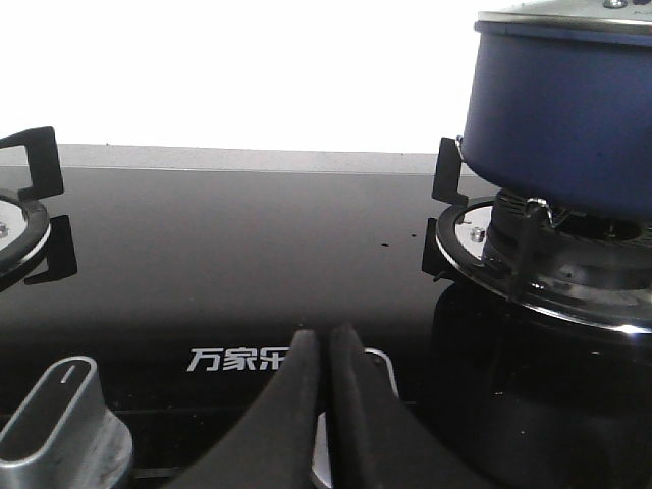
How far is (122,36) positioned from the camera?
0.501 metres

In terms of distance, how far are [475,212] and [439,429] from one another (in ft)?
0.681

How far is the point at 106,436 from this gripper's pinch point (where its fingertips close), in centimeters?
9.7

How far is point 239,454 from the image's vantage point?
0.066 m

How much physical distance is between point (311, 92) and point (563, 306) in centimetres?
35.5

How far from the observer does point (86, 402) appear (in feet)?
0.517

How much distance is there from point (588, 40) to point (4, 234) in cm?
34.4

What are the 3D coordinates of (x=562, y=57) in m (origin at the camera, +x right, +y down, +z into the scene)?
(0.109, -0.077, 0.234)

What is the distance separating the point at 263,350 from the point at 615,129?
0.193 metres

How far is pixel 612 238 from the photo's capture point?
27.1 cm

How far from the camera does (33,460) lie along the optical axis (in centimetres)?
13.1

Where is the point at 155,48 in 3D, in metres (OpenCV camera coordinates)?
(-0.172, -0.177, 0.508)

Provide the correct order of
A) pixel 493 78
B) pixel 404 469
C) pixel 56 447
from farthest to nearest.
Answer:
1. pixel 493 78
2. pixel 56 447
3. pixel 404 469

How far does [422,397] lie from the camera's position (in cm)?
21.9

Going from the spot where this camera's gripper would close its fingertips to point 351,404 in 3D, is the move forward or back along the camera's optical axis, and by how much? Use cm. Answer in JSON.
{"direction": "back", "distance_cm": 3.5}

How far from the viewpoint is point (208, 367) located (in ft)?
0.755

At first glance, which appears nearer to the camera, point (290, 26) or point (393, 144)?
point (290, 26)

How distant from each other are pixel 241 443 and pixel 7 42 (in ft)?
1.833

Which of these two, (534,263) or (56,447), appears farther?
(534,263)

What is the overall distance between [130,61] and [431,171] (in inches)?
12.76

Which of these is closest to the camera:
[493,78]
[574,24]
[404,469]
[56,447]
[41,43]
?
[404,469]

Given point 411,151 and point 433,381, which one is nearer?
point 433,381

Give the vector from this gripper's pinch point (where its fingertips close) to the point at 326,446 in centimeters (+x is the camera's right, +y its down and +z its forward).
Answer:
(0.0, 4.1, 5.2)

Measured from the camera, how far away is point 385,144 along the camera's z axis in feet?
1.874

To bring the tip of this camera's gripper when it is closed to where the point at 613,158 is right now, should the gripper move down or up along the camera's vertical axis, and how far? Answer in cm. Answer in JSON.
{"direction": "up", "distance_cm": 6.4}

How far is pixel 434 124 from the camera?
567 millimetres

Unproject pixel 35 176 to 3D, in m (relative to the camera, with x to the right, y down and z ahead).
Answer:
(-0.204, -0.033, 0.356)
